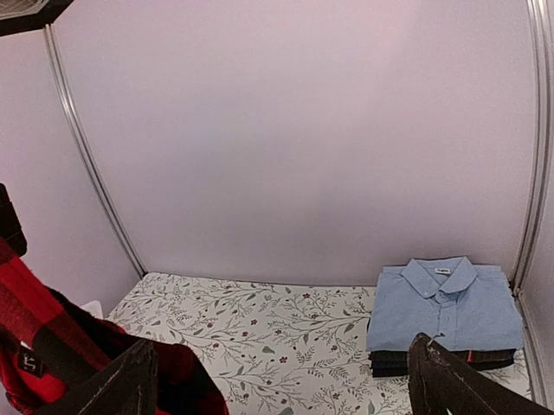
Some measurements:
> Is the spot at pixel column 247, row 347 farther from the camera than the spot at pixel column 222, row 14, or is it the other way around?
the spot at pixel column 247, row 347
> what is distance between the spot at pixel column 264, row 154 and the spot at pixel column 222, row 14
31.2cm
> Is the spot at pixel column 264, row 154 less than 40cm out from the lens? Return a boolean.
false
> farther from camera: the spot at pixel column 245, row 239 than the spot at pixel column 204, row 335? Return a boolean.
true
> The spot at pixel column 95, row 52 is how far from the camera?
63.0cm
